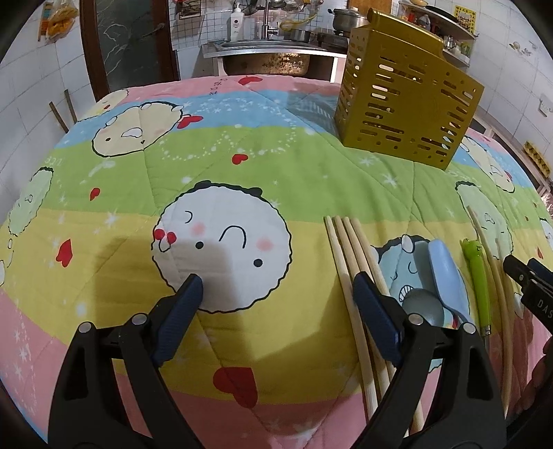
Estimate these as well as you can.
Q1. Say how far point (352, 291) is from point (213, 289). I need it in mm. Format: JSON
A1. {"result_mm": 80}

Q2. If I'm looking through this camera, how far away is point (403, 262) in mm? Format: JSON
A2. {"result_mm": 128}

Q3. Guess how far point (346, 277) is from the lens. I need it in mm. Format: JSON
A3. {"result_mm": 121}

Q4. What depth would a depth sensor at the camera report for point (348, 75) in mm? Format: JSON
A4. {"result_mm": 185}

